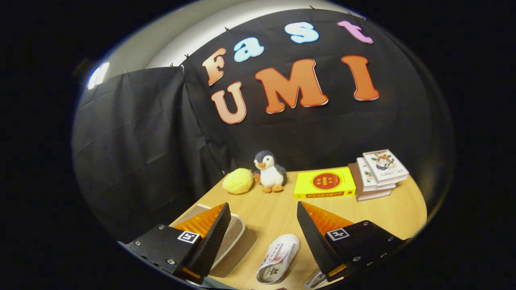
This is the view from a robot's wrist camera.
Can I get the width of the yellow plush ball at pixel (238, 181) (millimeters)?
172 mm.
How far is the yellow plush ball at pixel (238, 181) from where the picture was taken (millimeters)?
636 mm.
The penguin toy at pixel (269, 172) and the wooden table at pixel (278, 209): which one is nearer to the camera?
The wooden table.
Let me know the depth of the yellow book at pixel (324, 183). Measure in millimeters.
498 mm.
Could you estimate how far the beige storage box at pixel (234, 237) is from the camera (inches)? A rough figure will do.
10 in.
